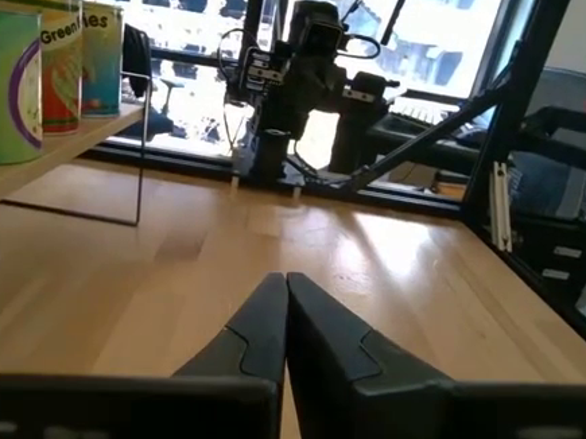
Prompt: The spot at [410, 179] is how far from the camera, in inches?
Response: about 38.1 in

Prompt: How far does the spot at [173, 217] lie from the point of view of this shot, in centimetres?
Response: about 57.7 cm

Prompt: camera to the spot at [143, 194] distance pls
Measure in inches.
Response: about 24.9 in

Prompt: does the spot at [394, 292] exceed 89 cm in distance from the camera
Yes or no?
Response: no

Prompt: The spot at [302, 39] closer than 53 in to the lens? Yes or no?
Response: yes

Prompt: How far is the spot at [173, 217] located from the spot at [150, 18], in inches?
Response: about 110.7 in

